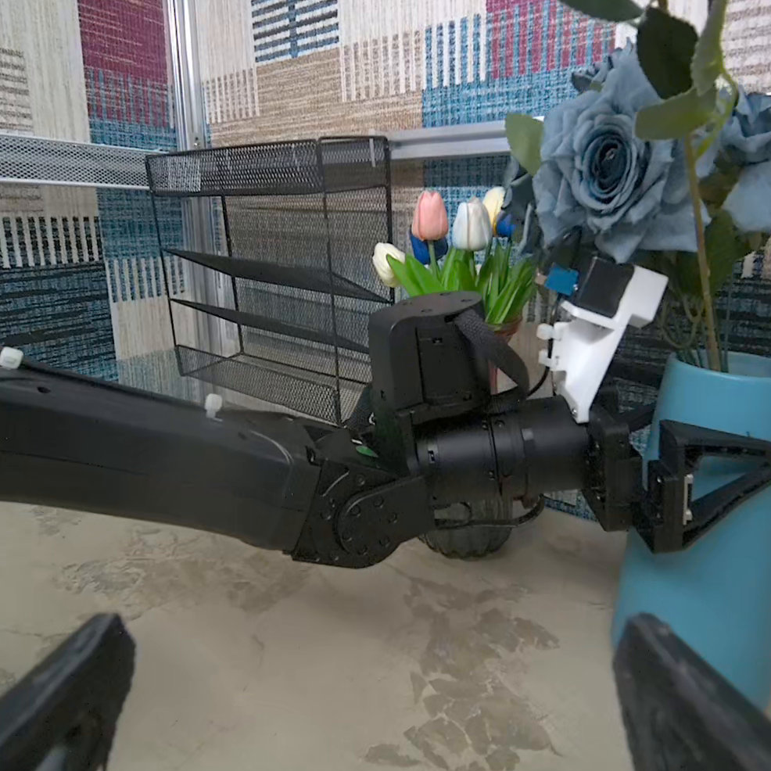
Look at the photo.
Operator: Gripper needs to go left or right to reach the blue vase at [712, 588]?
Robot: That's right.
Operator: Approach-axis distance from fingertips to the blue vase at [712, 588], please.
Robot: Roughly 16.3 cm ahead of the tips.
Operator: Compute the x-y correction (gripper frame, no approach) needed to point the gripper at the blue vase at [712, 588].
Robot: Shift 21.0 cm right and 18.0 cm down.
